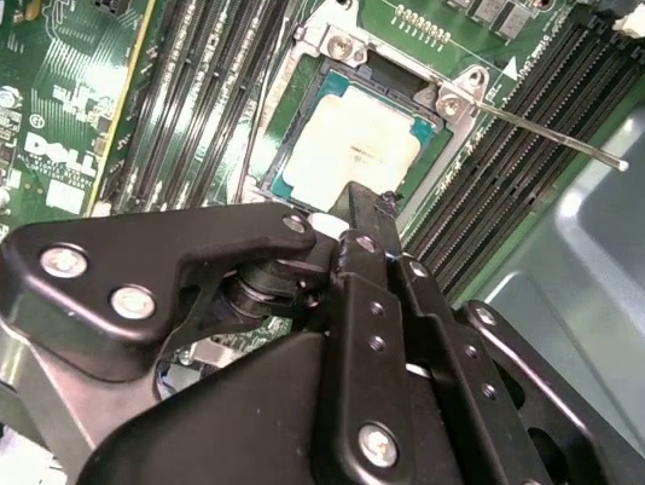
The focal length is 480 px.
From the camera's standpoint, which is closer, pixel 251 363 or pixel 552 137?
pixel 251 363

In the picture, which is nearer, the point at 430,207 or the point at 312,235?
the point at 312,235

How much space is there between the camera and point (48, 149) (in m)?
0.183

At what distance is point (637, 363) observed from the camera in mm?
148

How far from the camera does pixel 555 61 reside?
0.550 feet

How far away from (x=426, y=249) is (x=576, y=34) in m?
0.099

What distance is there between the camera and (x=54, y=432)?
65 mm

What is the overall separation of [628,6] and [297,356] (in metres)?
0.152

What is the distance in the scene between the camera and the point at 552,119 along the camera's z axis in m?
0.182

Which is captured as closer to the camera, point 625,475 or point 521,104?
point 625,475

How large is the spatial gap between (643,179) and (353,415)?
0.167 metres

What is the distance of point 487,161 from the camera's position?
0.619 ft

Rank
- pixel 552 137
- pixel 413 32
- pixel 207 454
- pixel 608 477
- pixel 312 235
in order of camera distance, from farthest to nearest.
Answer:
pixel 413 32 → pixel 552 137 → pixel 312 235 → pixel 608 477 → pixel 207 454

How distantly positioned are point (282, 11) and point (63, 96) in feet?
0.279

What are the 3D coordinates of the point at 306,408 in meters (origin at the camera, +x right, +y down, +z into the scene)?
(-0.002, 0.025, 0.071)

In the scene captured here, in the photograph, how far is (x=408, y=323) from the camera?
110 mm

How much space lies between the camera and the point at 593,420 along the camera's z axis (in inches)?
3.82

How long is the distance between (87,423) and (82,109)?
14.8 centimetres

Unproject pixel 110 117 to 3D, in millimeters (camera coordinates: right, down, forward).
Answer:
(-79, -47, 179)

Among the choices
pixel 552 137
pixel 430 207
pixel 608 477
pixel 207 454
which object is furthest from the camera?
pixel 430 207

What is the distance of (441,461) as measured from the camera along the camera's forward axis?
7.4 centimetres

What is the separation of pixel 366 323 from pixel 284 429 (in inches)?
1.05

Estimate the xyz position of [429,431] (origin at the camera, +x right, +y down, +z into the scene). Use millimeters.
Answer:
(18, 31, 79)
